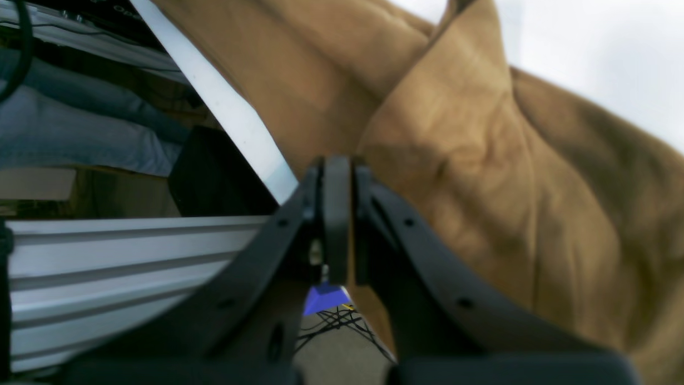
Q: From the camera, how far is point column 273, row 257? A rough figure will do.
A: 7 cm.
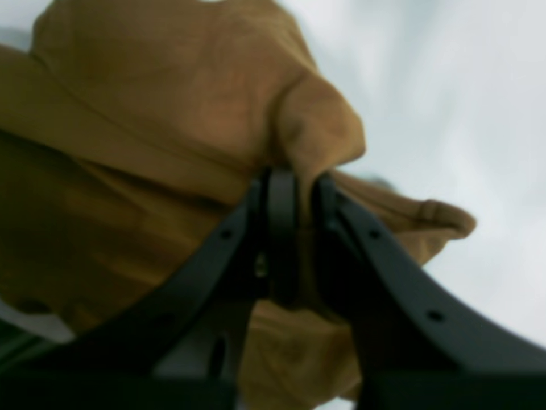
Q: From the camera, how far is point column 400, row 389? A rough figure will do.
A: 4 cm.
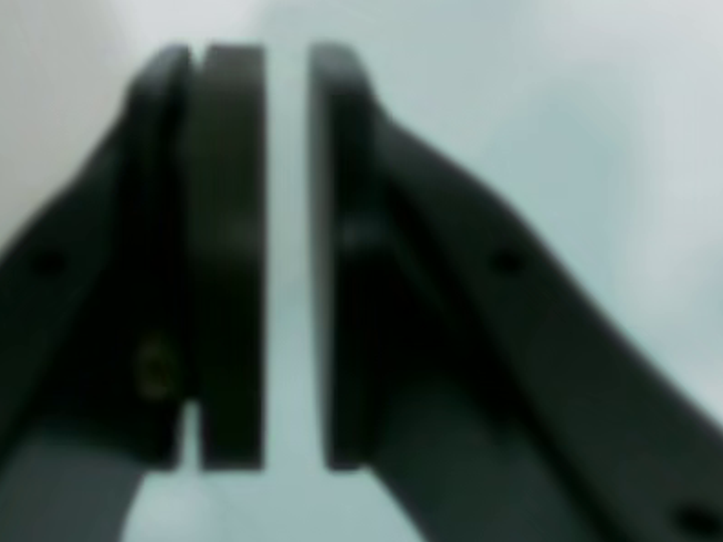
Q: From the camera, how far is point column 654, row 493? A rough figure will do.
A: 6 cm.
